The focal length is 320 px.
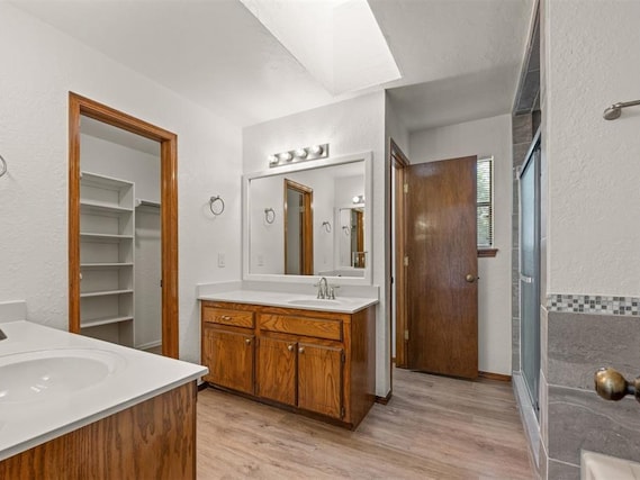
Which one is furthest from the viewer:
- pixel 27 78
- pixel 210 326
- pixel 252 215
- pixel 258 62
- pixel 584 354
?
pixel 252 215

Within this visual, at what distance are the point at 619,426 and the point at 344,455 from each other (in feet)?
4.16

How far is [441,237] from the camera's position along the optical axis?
9.69 feet

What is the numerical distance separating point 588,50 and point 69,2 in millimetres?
2346

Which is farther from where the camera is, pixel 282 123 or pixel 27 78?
pixel 282 123

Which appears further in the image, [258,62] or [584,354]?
[258,62]

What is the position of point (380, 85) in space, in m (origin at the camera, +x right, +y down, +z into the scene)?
(0.45, -1.15, 2.37)

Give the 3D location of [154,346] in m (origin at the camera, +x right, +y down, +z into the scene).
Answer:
(-1.96, 1.27, 3.73)

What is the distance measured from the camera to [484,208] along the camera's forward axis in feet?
9.89

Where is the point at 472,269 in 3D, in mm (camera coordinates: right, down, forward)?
(1346, 258, 2820)

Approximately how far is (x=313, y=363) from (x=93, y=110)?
2130mm

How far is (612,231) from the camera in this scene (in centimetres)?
113

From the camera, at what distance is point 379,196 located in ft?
8.06

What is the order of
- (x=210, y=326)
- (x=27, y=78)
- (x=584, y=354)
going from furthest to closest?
(x=210, y=326), (x=27, y=78), (x=584, y=354)

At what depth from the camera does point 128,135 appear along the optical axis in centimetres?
320

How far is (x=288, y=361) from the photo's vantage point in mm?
2215

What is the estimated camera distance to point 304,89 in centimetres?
241

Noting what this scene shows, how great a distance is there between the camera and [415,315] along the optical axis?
3068 millimetres

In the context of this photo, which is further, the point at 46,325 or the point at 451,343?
the point at 451,343

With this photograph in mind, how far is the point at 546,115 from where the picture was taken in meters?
1.27

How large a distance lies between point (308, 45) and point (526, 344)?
2609mm

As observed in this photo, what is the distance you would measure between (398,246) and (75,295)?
2595mm

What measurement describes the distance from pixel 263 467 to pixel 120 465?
3.85ft
